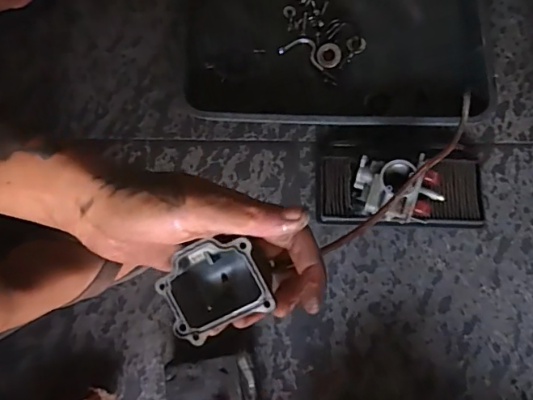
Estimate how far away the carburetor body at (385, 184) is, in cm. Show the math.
Opposite edges: (351, 196), (444, 196)
Physical size: about 9.6 cm
Size in the image = 444 - 351 = 93 px
Focal length: about 480 px
Distance = focal length * physical size / size in the image = 480 * 9.6 / 93 = 49.5 cm
